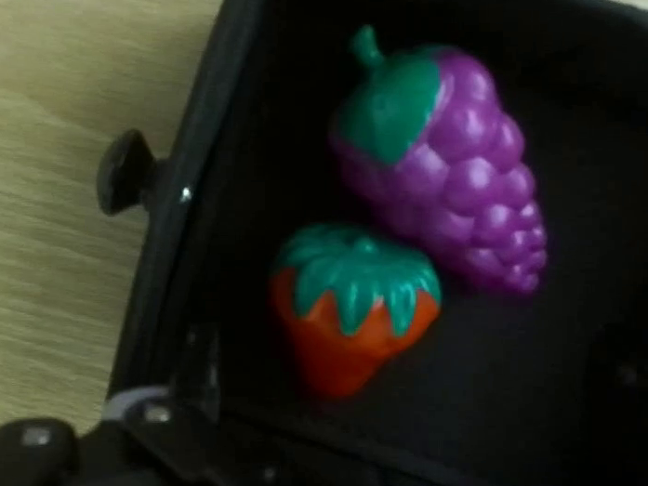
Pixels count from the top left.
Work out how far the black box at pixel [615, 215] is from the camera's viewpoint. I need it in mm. 219 millimetres
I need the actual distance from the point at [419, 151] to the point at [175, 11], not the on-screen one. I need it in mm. 93 millimetres
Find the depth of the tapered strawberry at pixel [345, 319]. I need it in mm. 175 millimetres
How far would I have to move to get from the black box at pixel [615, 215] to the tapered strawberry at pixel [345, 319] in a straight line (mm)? 100 millimetres
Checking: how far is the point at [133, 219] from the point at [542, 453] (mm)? 152 millimetres
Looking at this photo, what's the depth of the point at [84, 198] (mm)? 212 millimetres
